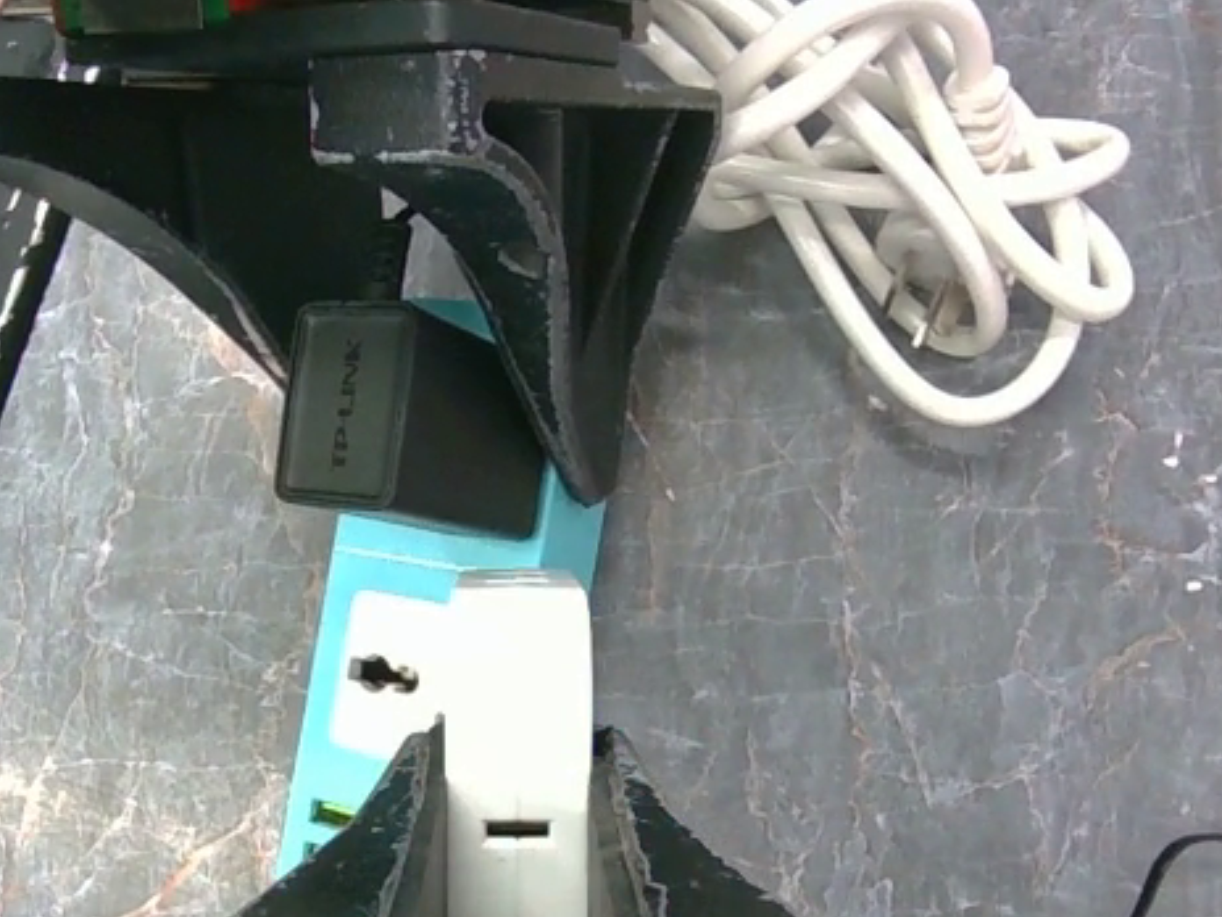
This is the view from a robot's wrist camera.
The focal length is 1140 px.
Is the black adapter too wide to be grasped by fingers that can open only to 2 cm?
yes
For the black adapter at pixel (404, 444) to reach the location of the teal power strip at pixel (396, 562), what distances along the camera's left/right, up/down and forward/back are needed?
left by 0.8 cm; down by 1.6 cm; forward by 5.8 cm
